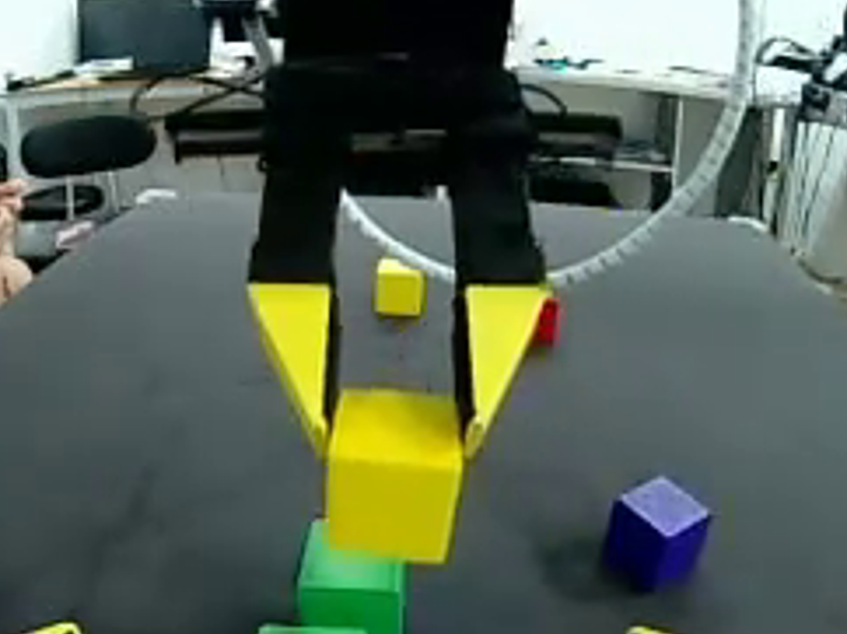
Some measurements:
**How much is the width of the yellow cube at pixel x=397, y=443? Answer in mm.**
31 millimetres

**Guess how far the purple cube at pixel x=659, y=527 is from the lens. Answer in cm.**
26.5 centimetres

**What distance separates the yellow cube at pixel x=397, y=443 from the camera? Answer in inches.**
6.7 inches

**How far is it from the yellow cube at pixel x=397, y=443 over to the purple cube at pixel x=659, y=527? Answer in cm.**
15.1 centimetres

